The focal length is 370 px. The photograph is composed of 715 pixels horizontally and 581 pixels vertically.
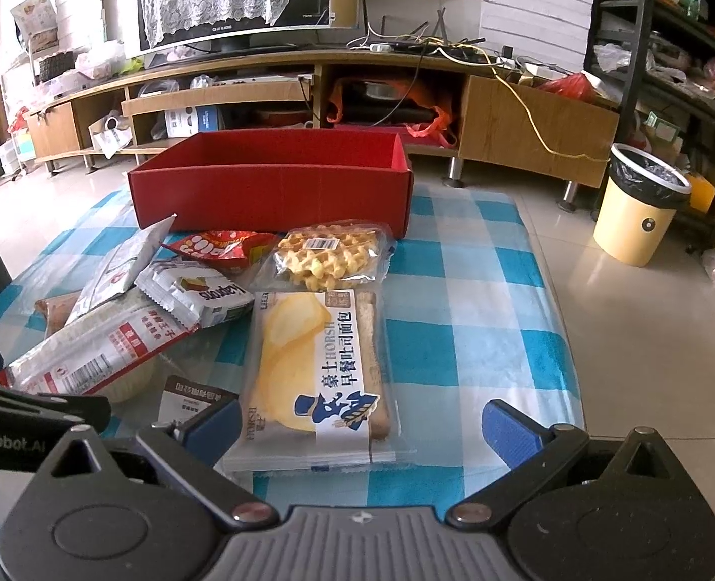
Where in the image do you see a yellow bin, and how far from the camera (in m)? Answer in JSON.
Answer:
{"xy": [639, 202], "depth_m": 0.725}

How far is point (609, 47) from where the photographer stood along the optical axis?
802 millimetres

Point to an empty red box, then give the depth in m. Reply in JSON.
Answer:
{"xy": [273, 187], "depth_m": 0.328}

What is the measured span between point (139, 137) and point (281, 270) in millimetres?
1214

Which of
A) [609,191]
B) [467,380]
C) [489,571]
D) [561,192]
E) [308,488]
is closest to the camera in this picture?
[489,571]

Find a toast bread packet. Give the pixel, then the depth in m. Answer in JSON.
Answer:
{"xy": [316, 378], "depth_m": 0.213}

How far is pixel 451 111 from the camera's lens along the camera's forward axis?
0.988 metres

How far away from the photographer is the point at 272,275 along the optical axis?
1.008 ft

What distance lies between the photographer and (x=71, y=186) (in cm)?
121.9

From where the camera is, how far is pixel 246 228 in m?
0.355

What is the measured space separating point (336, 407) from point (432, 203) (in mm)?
303

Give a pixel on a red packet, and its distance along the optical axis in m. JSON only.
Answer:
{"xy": [223, 247], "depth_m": 0.312}

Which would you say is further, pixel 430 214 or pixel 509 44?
pixel 509 44

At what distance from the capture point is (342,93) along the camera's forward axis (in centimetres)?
94.8

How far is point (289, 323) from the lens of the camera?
0.242 metres

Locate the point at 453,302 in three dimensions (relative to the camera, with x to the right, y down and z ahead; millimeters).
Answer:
(77, 9, 295)

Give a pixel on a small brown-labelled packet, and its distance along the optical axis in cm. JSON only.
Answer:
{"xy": [193, 398], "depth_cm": 19.8}

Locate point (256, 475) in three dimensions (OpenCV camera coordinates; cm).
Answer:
(-5.5, 10.0, 18.2)

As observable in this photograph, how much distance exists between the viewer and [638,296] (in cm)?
74.4

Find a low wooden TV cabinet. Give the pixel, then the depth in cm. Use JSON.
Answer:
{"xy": [268, 92], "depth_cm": 90.6}

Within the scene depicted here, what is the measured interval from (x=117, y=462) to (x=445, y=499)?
169 mm

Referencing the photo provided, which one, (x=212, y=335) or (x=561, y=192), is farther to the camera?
(x=561, y=192)

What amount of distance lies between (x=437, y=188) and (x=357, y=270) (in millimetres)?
242
